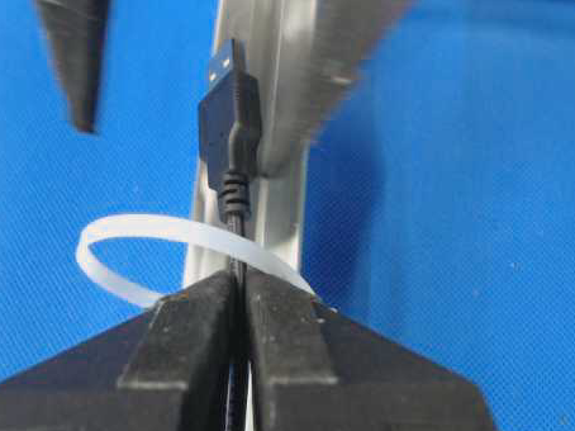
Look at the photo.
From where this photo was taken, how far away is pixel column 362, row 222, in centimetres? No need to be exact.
25 centimetres or so.
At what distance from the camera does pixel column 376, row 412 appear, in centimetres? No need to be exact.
Roughly 8 centimetres from the viewpoint.
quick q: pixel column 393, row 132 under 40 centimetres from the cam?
Yes.
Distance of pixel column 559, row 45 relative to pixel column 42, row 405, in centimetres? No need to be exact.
Roughly 25 centimetres.
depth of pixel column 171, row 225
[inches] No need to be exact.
The camera is 6 inches from pixel column 171, row 225.
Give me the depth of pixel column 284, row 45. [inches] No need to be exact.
Close to 10 inches.
